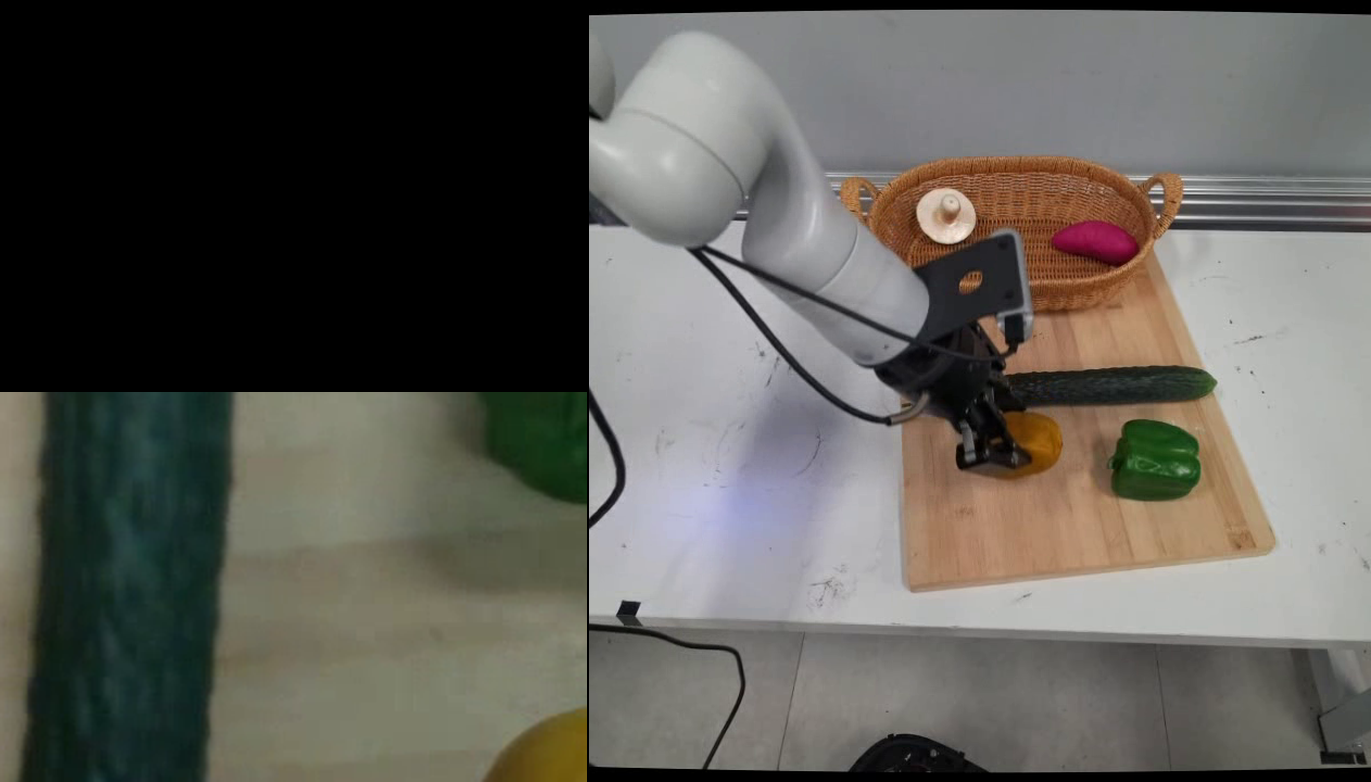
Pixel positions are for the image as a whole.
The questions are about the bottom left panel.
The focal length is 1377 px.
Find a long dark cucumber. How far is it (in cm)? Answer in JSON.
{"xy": [122, 691], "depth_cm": 25.5}
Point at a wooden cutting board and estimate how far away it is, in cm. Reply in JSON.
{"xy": [387, 671], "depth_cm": 28.8}
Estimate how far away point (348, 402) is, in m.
0.305
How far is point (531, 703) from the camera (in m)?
0.283
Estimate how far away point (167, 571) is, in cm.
26.3
